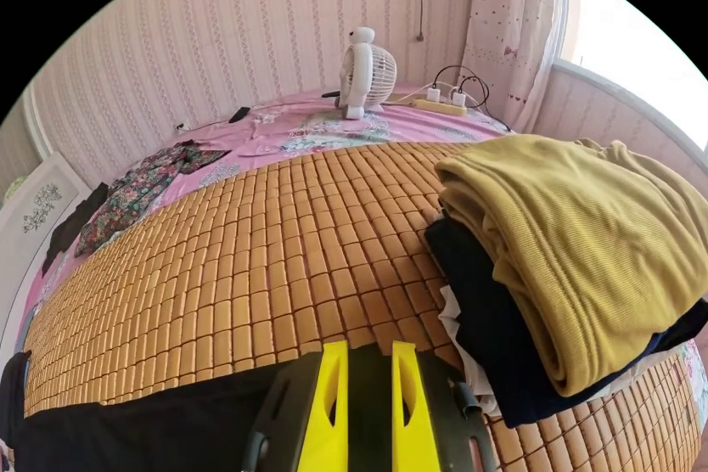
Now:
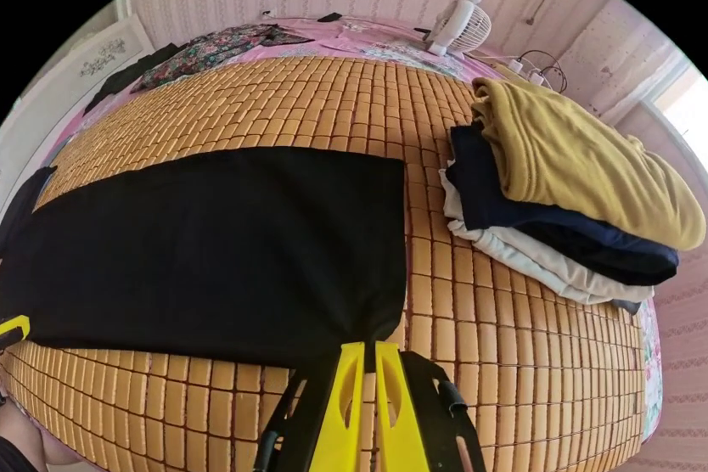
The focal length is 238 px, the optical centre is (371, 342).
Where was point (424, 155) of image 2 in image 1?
[411, 294]
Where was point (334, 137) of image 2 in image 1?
[296, 313]
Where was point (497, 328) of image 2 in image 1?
out of view
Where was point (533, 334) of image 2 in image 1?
[591, 460]
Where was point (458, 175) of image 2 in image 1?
[479, 347]
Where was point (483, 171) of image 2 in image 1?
[513, 339]
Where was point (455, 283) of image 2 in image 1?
[505, 466]
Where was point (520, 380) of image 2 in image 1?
out of view
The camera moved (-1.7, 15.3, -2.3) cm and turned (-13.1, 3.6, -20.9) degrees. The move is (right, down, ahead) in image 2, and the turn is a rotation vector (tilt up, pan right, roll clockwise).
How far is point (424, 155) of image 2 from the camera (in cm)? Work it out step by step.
Same point in image 1: (411, 294)
Lens distortion: too large to triangulate
Estimated depth ≈ 24.7 cm
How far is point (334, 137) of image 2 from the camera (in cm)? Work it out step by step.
Same point in image 1: (296, 313)
Lens distortion: too large to triangulate
Estimated depth ≈ 23.5 cm
